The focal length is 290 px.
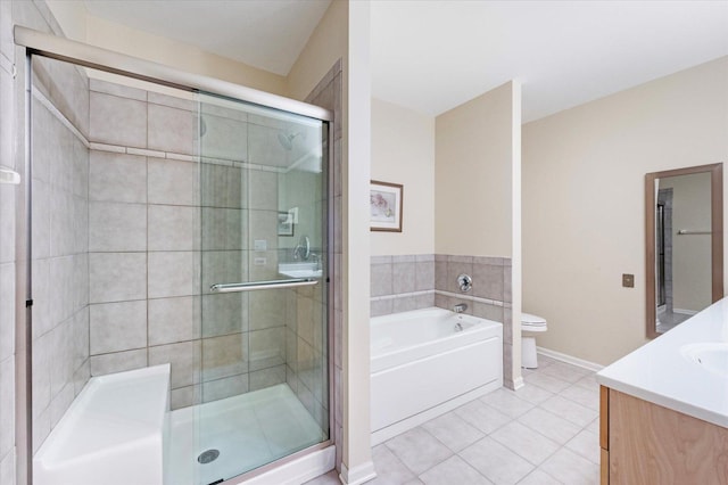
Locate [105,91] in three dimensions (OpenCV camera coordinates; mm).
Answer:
(-1532, -893, 1723)

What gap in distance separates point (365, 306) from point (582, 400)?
6.64ft

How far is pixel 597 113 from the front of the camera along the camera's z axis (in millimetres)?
2748

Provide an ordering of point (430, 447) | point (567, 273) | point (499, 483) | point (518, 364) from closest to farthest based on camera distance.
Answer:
point (499, 483) < point (430, 447) < point (518, 364) < point (567, 273)

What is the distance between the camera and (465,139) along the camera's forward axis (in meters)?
2.86

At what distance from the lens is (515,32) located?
191 cm

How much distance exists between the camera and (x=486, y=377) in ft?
7.84

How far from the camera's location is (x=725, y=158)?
6.89 feet

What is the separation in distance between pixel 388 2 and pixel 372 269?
77.6 inches

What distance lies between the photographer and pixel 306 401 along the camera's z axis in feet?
5.79

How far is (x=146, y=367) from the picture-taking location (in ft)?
6.02

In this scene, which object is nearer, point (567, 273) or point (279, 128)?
point (279, 128)

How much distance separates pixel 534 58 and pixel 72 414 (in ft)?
11.5

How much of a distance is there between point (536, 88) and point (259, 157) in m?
2.48

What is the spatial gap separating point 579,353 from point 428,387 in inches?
73.0

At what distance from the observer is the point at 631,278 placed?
2549 mm

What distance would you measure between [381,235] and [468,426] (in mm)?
1673

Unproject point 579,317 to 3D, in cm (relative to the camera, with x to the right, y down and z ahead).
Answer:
(213, 73, 287)

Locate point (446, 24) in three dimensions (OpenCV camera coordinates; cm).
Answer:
(52, -138, 184)

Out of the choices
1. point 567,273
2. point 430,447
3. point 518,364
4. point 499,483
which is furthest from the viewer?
point 567,273

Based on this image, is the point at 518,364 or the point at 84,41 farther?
the point at 518,364

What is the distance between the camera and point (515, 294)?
2.45 metres
